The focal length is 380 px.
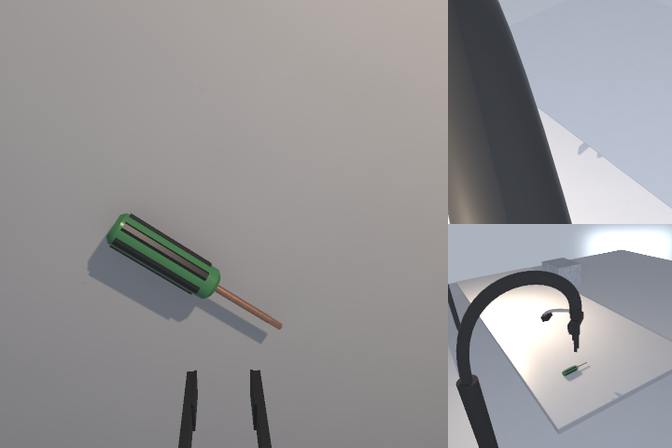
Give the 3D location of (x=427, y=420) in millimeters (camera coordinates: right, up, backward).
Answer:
(168, -162, -319)

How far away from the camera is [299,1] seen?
0.216 metres

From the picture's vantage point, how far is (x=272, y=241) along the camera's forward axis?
0.260 metres

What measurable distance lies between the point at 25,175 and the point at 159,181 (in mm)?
82

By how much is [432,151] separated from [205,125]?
14.7 centimetres

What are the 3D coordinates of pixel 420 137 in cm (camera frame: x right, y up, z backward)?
(12.5, 5.5, -24.5)

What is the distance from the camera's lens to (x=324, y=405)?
1.006ft

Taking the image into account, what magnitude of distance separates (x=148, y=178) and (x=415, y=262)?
19.4 centimetres

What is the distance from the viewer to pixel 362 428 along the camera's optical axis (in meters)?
0.317

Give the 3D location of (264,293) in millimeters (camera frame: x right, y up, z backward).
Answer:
(29, -49, -272)

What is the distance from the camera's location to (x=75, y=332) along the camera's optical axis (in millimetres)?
272

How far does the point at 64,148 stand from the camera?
0.761ft

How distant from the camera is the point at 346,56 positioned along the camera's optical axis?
22.7 cm

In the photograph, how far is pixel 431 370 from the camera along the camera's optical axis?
0.303m

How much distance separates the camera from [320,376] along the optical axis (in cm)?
29.8

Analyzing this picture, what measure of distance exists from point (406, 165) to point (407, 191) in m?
0.017

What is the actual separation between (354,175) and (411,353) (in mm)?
151
